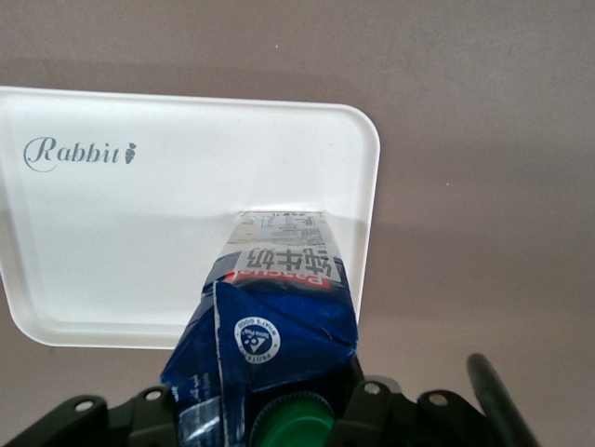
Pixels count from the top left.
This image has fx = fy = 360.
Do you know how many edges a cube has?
A cube has twelve edges.
Please report the distance between the lens and the spot at 84,250. Answer in millimetres. Roughly is fine. Reply in plain English.
303 mm, roughly.
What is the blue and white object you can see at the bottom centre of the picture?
It is a package of milk.
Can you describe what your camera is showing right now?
I see a white tray with a Rabbit logo on a plain brownish surface. A blue and white milk package is in front of it, near my black gripper, with a round green object at the bottom edge of the view.
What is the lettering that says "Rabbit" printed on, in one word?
Tray
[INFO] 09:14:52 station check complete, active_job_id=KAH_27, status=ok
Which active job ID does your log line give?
The active job ID is KAH_27.
Tell me how far into the scene the tray at 120,251 sits, measured from the camera. Answer in millimetres. Roughly is fine. Reply in plain English.
Around 305 mm.
Depth of the spot at 574,353 from the viewer (millimetres)? Roughly is fine. Reply in plain English.
Somewhere near 367 mm.
